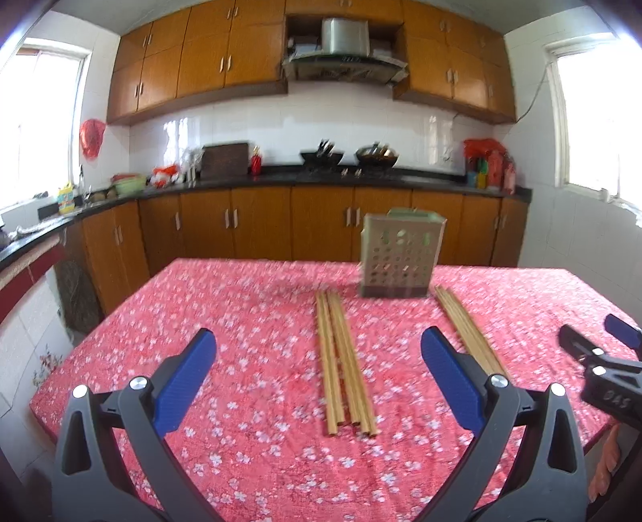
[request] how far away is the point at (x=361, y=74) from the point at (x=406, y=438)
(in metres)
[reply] 2.05 m
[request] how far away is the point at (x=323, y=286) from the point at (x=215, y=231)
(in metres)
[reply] 1.28 m
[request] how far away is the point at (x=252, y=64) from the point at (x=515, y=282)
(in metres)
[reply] 1.88 m
